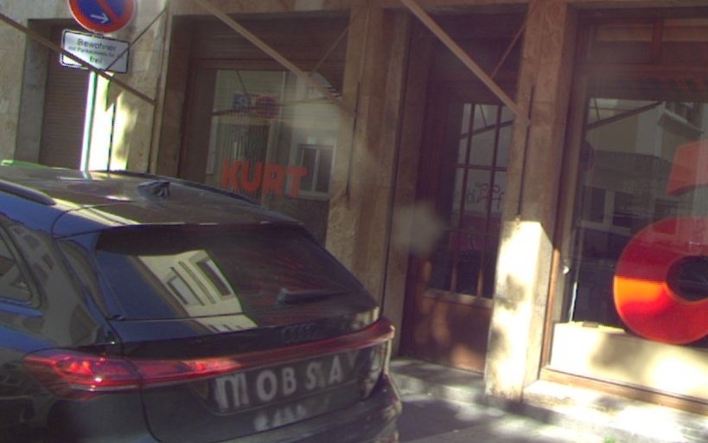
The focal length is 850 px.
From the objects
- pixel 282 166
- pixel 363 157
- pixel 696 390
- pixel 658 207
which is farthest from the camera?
pixel 658 207

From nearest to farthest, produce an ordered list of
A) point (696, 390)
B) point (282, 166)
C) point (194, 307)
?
point (194, 307), point (696, 390), point (282, 166)

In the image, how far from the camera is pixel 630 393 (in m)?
5.56

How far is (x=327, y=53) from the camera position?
7.57m

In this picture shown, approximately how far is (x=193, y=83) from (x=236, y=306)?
590 cm

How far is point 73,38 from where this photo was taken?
1048cm

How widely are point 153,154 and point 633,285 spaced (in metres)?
4.93

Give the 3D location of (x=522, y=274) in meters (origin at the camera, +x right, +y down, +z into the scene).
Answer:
(1.19, 0.36, 5.89)

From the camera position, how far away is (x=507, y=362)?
5951mm

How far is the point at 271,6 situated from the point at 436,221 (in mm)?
2344

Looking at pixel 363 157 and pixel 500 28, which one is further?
pixel 363 157

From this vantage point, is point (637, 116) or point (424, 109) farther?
point (637, 116)

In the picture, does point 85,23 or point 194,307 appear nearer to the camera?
point 194,307

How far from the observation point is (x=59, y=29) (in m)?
10.5

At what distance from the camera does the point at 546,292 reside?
593 cm

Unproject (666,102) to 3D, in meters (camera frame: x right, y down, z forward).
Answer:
(4.06, -1.50, 10.62)

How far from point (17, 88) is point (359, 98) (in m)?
5.04

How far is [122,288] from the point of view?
123 inches

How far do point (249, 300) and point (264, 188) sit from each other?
662cm

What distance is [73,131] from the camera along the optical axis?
33.0ft

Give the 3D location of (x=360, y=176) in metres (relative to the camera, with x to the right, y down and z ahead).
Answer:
(0.08, -0.34, 6.96)

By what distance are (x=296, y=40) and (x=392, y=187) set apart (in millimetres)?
1726

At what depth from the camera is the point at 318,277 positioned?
144 inches
